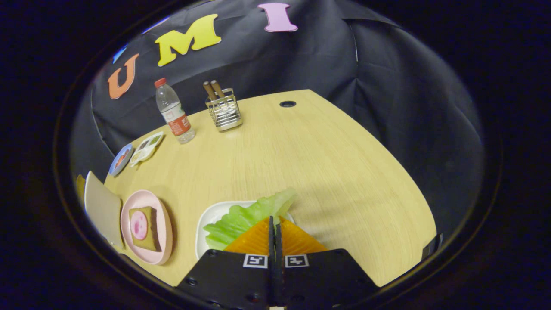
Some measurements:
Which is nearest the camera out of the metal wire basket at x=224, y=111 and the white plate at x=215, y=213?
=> The white plate
